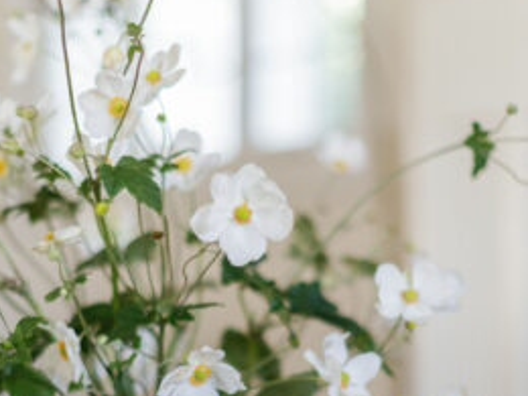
Q: How much distance separates the camera from the white anemone flower at (x=244, y=214), in millimetres?
A: 1155
Q: How wide is the white anemone flower at (x=244, y=214) from the gripper's point of view, in millimetres?
A: 62
